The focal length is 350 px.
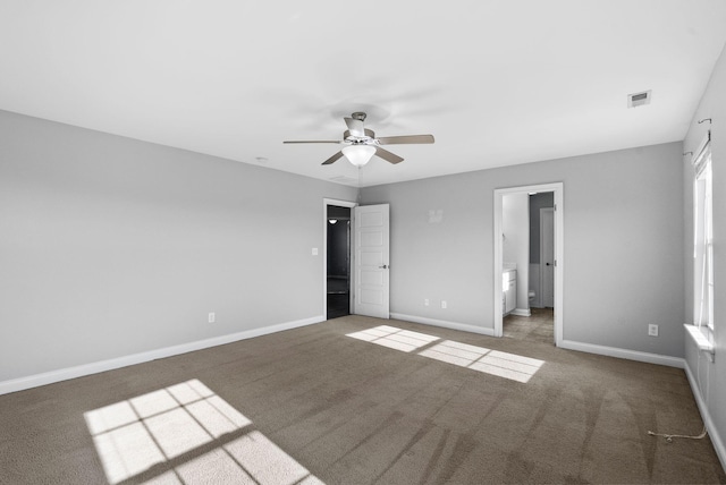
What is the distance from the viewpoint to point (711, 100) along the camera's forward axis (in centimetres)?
241

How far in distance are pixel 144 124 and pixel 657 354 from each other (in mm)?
5974

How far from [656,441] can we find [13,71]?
509cm

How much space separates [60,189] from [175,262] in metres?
1.30

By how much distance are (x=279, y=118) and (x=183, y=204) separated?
6.27 feet

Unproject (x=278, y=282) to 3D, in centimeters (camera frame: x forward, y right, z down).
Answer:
(534, -130, 62)

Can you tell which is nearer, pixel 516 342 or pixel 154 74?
pixel 154 74

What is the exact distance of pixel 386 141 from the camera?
2965mm

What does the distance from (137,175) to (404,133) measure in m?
2.99

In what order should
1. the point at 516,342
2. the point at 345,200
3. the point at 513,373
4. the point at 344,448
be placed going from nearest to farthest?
the point at 344,448, the point at 513,373, the point at 516,342, the point at 345,200

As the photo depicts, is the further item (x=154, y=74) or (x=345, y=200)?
(x=345, y=200)

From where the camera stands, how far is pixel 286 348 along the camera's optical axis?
14.5 ft

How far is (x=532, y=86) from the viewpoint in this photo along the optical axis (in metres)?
2.58

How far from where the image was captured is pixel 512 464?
2100mm

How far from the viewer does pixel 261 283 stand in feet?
16.7

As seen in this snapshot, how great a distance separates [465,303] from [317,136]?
3379mm

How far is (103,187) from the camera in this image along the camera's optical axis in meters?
3.65

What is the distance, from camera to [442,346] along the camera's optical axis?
14.9ft

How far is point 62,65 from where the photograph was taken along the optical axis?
234cm

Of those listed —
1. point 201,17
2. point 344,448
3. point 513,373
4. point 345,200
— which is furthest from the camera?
point 345,200

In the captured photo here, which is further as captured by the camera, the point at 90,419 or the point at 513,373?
the point at 513,373

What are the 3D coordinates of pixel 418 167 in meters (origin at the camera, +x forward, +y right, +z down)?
(5.09, 0.81, -1.10)

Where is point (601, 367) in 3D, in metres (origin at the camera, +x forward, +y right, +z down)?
(3.76, 2.58, 1.35)
